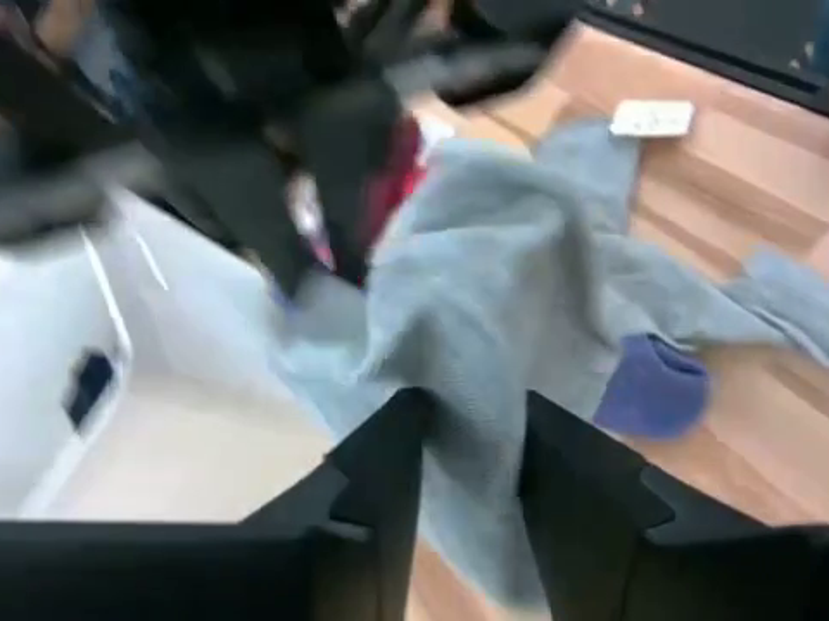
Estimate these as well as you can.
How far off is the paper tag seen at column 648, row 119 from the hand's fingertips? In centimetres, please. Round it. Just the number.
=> 35
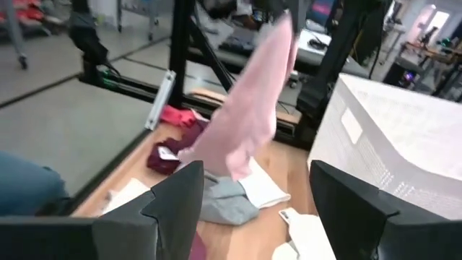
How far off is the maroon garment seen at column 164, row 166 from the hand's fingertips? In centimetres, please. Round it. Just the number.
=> 35
